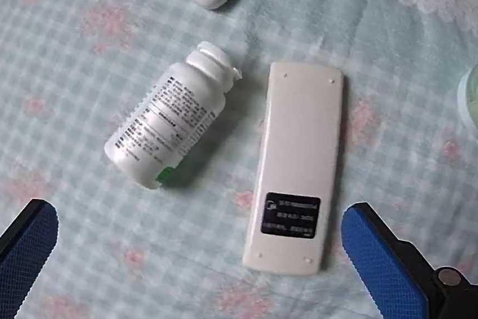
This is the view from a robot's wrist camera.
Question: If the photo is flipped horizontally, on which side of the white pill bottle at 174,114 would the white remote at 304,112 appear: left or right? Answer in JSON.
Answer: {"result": "left"}

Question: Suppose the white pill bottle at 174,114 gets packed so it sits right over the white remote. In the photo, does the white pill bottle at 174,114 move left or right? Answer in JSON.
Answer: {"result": "right"}

